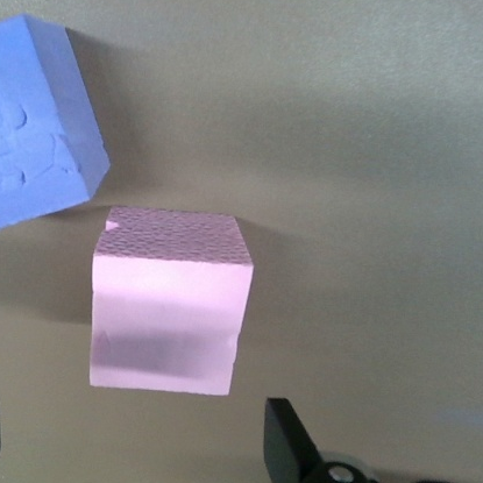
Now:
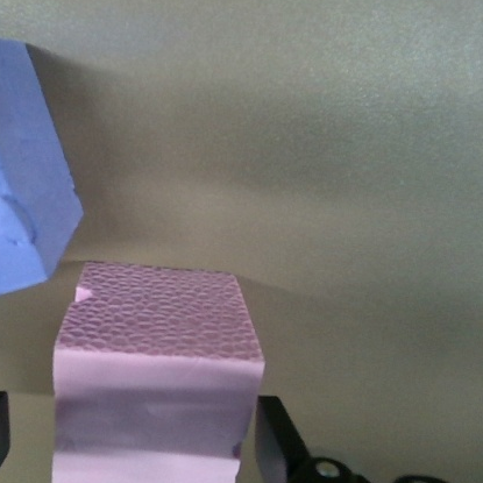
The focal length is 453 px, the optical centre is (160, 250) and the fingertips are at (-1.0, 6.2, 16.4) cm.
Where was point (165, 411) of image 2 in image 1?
[177, 306]
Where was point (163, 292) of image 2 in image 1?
[175, 225]
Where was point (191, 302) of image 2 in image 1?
[197, 231]
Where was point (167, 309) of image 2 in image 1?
[178, 235]
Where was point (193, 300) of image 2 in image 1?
[199, 230]
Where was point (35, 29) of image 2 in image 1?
[73, 16]
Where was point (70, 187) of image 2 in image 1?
[100, 142]
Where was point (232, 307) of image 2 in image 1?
[230, 235]
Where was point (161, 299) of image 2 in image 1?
[173, 229]
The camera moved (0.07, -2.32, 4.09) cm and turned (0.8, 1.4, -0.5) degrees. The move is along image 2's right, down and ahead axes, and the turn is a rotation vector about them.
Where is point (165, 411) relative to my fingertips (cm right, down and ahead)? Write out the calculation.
In image 1: (177, 306)
Lens distortion: small
Corrected for the turn = (177, 306) rotated by (-0.8, -1.4, 0.5) degrees = (165, 312)
Disparity in y = 312 − 411 = -99 px
Pixels from centre = 312 − 250 = 62 px
Depth = (focal length × move down − pixels from centre × move ahead) ÷ disparity = (453 × (-2.32) − 62 × 4.09) ÷ (-99) = (-1050.96 − 253.58) ÷ (-99) = -1304.54 ÷ (-99) = 13.2 cm
Right of the camera = (x − centre x) × depth ÷ focal length = (165 − 160) × 13.2 ÷ 453 = 0.1 cm
Down from the camera = (y − centre y) × depth ÷ focal length = (411 − 250) × 13.2 ÷ 453 = 4.7 cm
Offset = (right, down, depth) − fingertips = (0.1, 4.7, 13.2) − (-1.0, 6.2, 16.4) = (1.1, -1.5, -3.2) cm
Would the fingertips close on that exact spot? no
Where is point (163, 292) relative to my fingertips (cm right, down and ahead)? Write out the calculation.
In image 1: (175, 225)
Lens distortion: small
Corrected for the turn = (175, 225) rotated by (-0.8, -1.4, 0.5) degrees = (164, 231)
Disparity in y = 231 − 292 = -61 px
Pixels from centre = 231 − 250 = -19 px
Depth = (focal length × move down − pixels from centre × move ahead) ÷ disparity = (453 × (-2.32) − (-19) × 4.09) ÷ (-61) = (-1050.96 − (-77.71)) ÷ (-61) = -973.25 ÷ (-61) = 16.0 cm
Right of the camera = (x − centre x) × depth ÷ focal length = (163 − 160) × 16.0 ÷ 453 = 0.1 cm
Down from the camera = (y − centre y) × depth ÷ focal length = (292 − 250) × 16.0 ÷ 453 = 1.5 cm
Offset = (right, down, depth) − fingertips = (0.1, 1.5, 16.0) − (-1.0, 6.2, 16.4) = (1.1, -4.7, -0.4) cm
Would the fingertips close on that exact spot? no
